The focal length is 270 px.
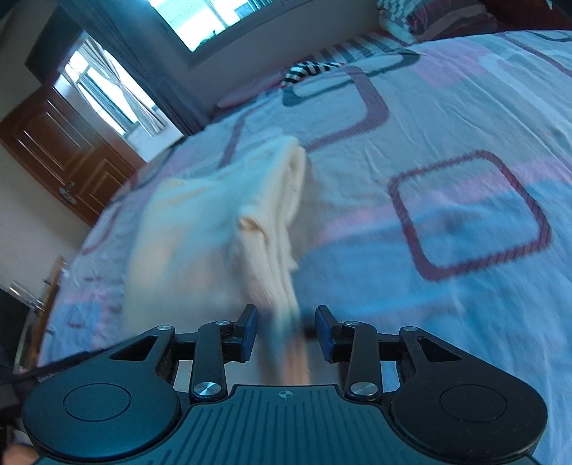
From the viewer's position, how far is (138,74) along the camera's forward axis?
56.77 inches

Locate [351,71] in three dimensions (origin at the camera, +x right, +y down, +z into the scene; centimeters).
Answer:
(11.0, -29.7, 37.1)

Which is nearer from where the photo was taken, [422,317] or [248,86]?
[422,317]

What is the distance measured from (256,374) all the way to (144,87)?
2186mm

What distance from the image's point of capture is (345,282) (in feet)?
0.574

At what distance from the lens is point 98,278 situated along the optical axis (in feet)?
1.282

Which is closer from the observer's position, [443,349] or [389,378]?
[443,349]

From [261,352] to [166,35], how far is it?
7.305 feet

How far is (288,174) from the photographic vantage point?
9.01 inches

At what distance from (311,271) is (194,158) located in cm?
37.9

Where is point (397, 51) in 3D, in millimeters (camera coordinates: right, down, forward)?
(197, -348, 351)

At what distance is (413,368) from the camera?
0.206ft

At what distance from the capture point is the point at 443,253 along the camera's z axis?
5.88 inches

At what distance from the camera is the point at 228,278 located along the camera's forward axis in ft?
0.599

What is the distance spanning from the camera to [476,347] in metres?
0.109

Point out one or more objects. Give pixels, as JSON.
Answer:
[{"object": "wooden door", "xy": [60, 153]}, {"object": "window", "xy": [222, 14]}]

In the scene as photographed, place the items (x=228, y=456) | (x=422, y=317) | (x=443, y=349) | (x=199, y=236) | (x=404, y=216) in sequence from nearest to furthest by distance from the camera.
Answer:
(x=228, y=456)
(x=443, y=349)
(x=422, y=317)
(x=404, y=216)
(x=199, y=236)

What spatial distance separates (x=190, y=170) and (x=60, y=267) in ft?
5.479
